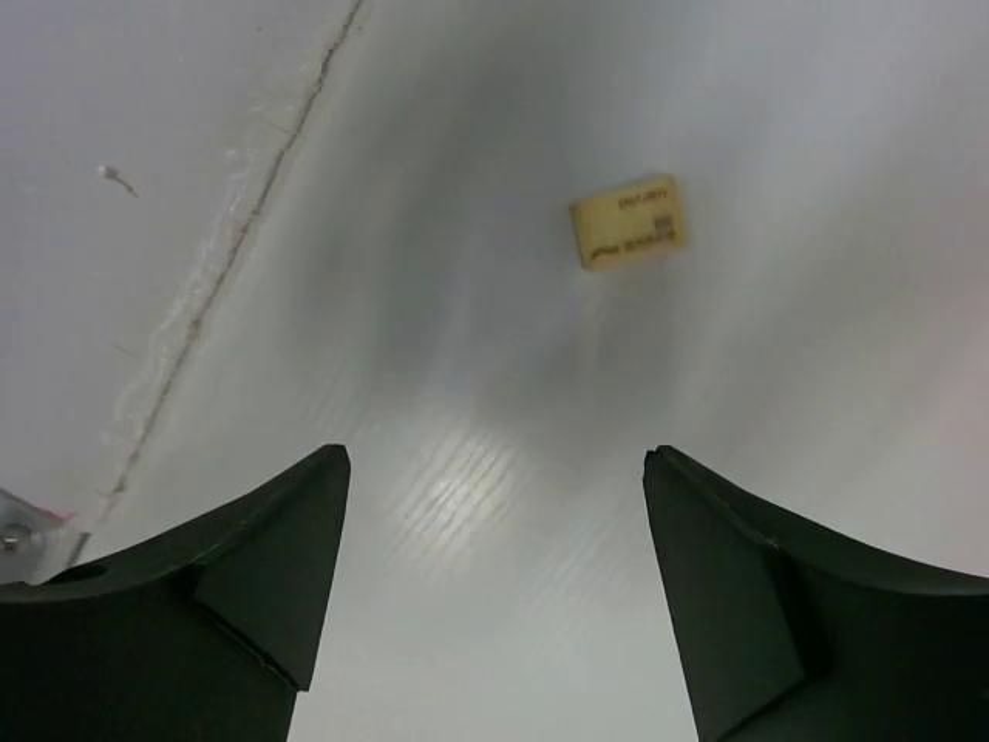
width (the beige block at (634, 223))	2 cm
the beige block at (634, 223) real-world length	3 cm
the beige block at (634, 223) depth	18 cm
